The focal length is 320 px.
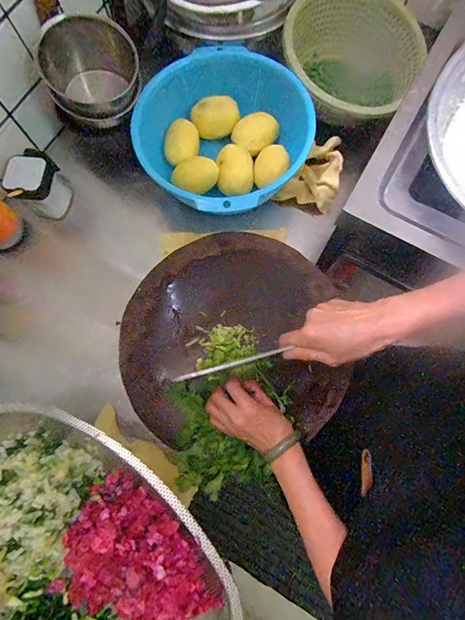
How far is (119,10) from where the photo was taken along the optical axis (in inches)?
26.02

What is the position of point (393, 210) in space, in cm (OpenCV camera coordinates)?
(25.1, -15.5, 50.5)

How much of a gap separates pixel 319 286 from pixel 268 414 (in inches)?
9.61

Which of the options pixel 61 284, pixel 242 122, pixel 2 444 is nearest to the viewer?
pixel 2 444

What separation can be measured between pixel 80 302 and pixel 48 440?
45.4cm

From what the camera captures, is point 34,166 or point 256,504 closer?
point 256,504

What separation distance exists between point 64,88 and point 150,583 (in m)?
0.779

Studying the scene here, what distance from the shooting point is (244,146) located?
639 millimetres

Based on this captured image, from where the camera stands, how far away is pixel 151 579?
0.349 meters

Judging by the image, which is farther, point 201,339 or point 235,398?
point 201,339

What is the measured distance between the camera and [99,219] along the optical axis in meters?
0.828

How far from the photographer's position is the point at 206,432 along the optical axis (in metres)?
0.471

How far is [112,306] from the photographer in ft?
2.823

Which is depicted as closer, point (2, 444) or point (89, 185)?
point (2, 444)

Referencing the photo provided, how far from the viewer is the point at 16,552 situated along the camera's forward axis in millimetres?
382

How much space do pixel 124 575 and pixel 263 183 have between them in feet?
2.088

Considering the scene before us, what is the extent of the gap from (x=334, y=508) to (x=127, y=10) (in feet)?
3.113

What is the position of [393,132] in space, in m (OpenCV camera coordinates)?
(0.264, -0.291, 0.535)

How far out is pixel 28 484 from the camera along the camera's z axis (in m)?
0.393

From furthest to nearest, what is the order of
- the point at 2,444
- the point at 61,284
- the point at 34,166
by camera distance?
the point at 61,284 → the point at 34,166 → the point at 2,444

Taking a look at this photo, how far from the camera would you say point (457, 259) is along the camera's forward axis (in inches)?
18.74

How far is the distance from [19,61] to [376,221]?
660 mm

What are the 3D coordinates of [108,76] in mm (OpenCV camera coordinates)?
(-238, -447, 630)
